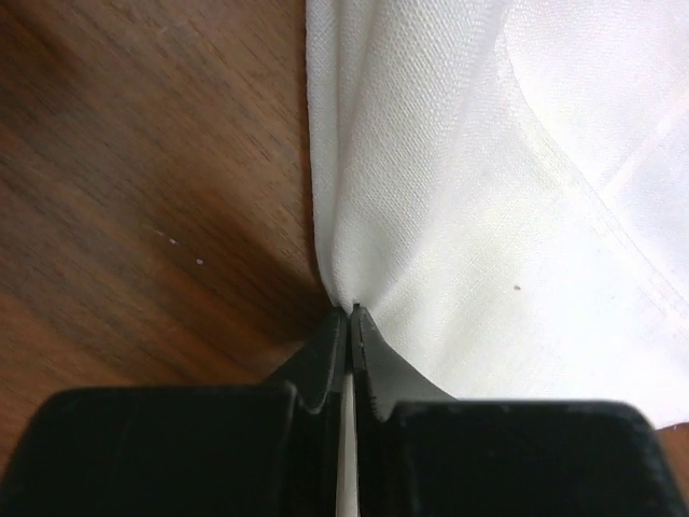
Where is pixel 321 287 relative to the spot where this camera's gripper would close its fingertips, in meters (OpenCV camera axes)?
(-0.010, -0.010, -0.002)

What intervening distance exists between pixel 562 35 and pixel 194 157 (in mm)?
129

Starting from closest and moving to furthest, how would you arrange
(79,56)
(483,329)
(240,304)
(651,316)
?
(79,56)
(240,304)
(483,329)
(651,316)

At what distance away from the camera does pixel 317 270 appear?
0.14 meters

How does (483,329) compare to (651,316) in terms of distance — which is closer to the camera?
(483,329)

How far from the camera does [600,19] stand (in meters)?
0.15

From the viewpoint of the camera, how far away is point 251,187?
0.13m

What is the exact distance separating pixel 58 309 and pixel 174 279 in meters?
0.03

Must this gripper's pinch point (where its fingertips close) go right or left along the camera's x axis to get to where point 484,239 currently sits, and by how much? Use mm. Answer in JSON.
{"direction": "right", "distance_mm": 50}

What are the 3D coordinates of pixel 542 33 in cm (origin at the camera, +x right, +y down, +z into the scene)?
(6.3, -7.8, 14.1)

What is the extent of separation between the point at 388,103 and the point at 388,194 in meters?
0.03

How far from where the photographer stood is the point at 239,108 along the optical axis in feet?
0.41

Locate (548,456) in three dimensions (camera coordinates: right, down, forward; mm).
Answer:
(14, 14, 31)

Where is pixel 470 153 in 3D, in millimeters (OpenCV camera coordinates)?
(39, -37, 142)

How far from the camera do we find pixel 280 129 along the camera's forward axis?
12.9 cm

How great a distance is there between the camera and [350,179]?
128mm

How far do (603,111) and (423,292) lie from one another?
0.10 metres

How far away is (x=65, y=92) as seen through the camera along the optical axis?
110mm

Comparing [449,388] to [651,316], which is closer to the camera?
[449,388]

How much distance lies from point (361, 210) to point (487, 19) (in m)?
0.06

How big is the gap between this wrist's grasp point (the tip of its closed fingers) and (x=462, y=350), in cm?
5.0

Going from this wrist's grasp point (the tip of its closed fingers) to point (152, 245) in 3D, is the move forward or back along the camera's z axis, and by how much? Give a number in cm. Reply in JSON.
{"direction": "back", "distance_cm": 2.3}

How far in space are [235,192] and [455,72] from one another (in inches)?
2.89

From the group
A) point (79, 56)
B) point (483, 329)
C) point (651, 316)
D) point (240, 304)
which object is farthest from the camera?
point (651, 316)

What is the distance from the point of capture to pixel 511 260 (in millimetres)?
162

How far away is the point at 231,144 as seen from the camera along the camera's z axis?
12.6cm

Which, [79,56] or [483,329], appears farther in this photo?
[483,329]
